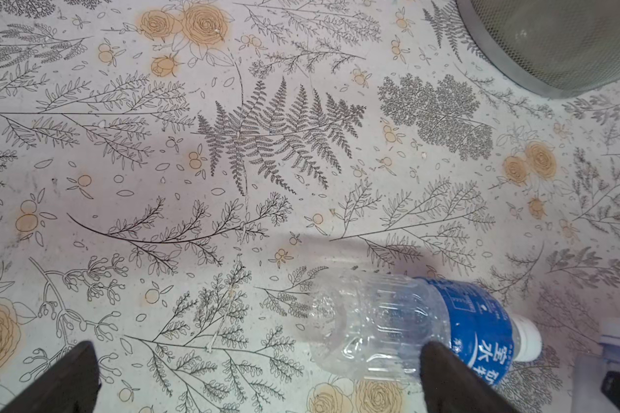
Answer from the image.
Q: Tracing a straight line with your finger from the bottle at [375, 317] toward the white cap at [530, 337], do you move right or left? Answer in JSON.
A: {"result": "right"}
Q: Is the bottle at [375, 317]'s pixel column index in the image lower than the white cap at [530, 337]'s? Answer in JSON.
A: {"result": "yes"}
